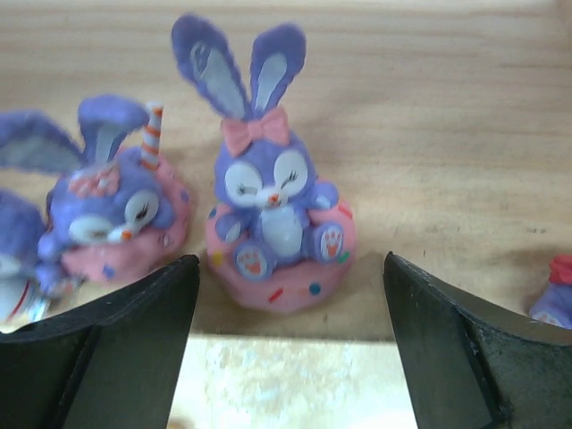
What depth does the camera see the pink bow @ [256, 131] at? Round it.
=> Approximately 11 centimeters.
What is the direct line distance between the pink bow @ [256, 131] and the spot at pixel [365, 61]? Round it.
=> Around 11 centimeters, point to point.
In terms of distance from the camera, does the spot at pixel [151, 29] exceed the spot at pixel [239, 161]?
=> Yes.
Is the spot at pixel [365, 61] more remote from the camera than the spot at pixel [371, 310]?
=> Yes.
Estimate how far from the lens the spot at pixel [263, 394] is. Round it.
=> Roughly 33 centimeters.
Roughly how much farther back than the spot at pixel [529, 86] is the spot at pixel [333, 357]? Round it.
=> That's about 16 centimeters.
